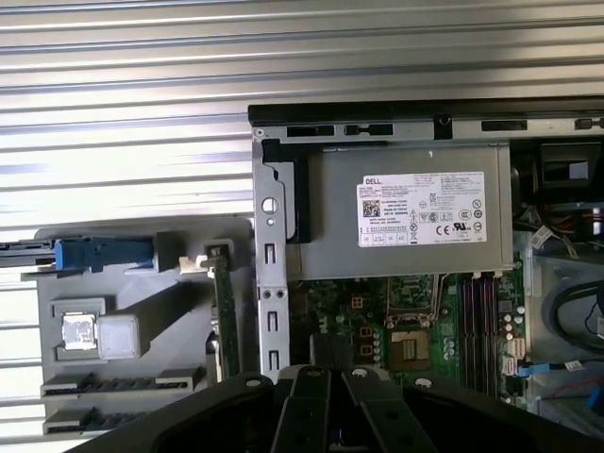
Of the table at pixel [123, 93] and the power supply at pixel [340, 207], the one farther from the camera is the table.
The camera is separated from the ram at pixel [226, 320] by 31.6 cm.
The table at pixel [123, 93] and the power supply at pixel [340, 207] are 28.5 cm apart.
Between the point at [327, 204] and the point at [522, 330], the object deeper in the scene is the point at [522, 330].
